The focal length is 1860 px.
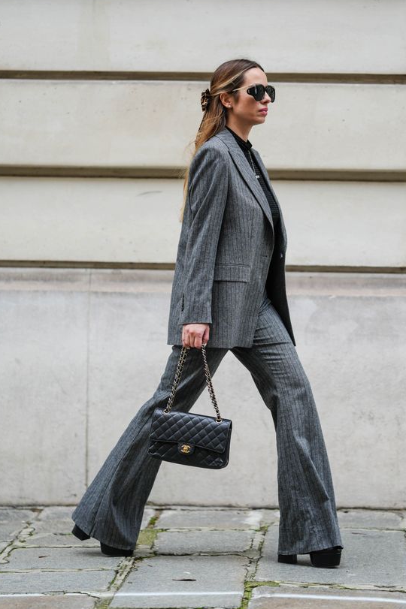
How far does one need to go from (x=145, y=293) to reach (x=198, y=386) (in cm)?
183

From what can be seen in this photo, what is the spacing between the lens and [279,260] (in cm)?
734

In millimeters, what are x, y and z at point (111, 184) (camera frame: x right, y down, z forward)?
(-446, -587, 9093)

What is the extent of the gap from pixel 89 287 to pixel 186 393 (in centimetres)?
197

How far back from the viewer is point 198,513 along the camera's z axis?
8839mm

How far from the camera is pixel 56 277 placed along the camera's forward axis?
9.07 m

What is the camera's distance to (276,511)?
8914 millimetres

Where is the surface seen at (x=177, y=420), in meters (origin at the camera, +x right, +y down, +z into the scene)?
(-0.09, 0.42, 6.83)

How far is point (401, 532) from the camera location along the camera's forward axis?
816 centimetres

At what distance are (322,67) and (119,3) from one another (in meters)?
1.04

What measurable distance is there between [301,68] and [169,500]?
2180 mm

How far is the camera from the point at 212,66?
9001mm

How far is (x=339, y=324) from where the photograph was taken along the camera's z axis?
8.81 metres

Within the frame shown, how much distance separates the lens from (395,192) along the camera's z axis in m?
8.95

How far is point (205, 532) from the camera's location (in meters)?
8.21

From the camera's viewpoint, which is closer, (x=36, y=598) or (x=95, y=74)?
(x=36, y=598)

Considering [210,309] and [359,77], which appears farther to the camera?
[359,77]

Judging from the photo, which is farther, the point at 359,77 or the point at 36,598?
the point at 359,77

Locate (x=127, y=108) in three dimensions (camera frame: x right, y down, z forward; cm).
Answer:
(-37, -95, 901)

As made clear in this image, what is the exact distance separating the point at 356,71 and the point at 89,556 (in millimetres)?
2832

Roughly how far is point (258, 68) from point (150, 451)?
1524mm
